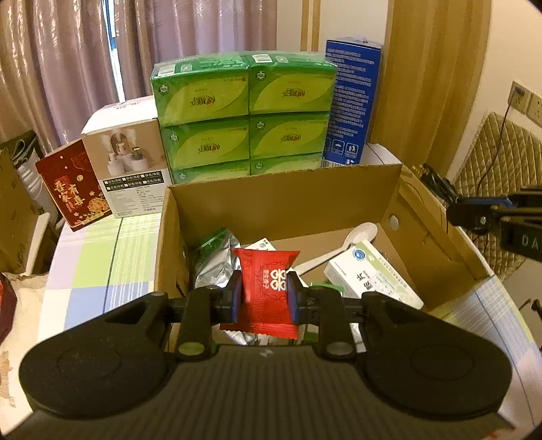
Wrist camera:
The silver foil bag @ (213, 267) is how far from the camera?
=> about 30.3 cm
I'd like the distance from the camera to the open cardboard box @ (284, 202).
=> about 34.3 cm
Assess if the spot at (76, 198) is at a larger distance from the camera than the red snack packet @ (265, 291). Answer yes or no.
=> yes
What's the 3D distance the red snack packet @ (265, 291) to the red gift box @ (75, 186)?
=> about 39.8 cm
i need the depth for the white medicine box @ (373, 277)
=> about 28.1 cm
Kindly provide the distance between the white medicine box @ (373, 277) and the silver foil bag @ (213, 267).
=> about 19.5 cm
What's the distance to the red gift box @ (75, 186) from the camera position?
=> about 34.4 cm
